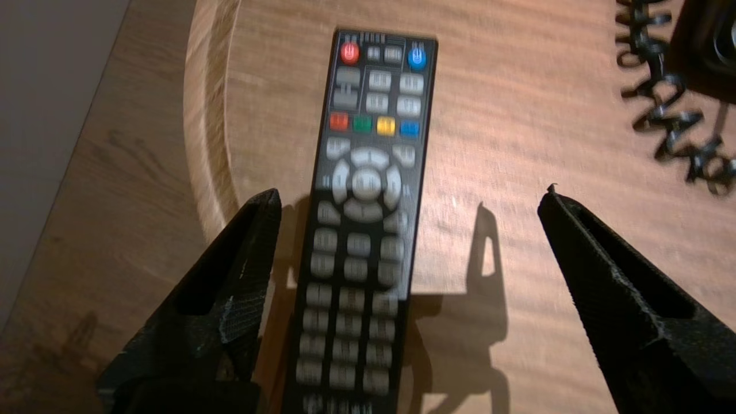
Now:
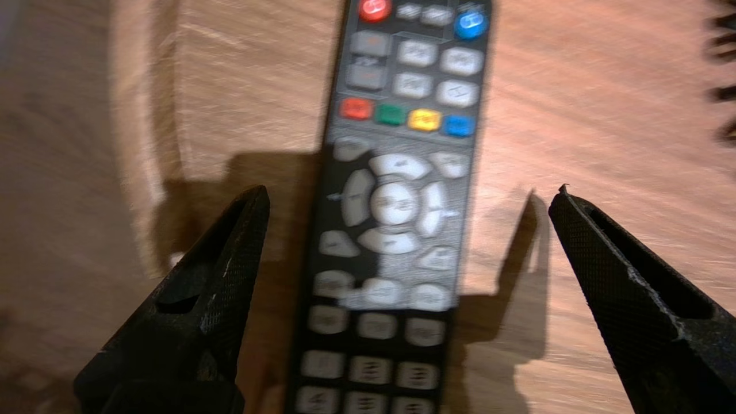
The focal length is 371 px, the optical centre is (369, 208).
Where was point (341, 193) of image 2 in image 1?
[331, 180]
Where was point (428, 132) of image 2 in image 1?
[389, 135]
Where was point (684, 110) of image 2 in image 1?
[601, 108]
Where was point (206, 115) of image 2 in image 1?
[243, 133]
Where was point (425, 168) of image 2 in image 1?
[387, 157]
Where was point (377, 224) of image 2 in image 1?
[355, 200]
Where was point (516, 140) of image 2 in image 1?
[464, 138]
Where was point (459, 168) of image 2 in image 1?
[412, 156]
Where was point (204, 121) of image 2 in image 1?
[242, 137]
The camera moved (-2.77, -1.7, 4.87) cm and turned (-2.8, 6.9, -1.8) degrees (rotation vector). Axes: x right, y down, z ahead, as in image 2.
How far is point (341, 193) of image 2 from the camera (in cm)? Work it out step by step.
In image 1: (331, 180)
Lens distortion: small
With the camera's turn undone = (331, 180) rotated by (2.8, -6.9, 1.8) degrees = (286, 159)
Parallax in x = 286 - 341 = -55 px
Pixels from centre = 286 - 369 = -83 px
Depth = (focal length × move right - pixels from centre × move ahead) / parallax = (371 × (-2.77) - (-83) × 4.87) / (-55) = (-1027.67 - (-404.21)) / (-55) = -623.46 / (-55) = 11.3 cm
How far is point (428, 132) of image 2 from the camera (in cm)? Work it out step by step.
In image 1: (389, 135)
Lens distortion: small
With the camera's turn undone = (389, 135) rotated by (2.8, -6.9, 1.8) degrees = (347, 116)
Parallax in x = 347 - 428 = -81 px
Pixels from centre = 347 - 369 = -22 px
Depth = (focal length × move right - pixels from centre × move ahead) / parallax = (371 × (-2.77) - (-22) × 4.87) / (-81) = (-1027.67 - (-107.14)) / (-81) = -920.53 / (-81) = 11.4 cm
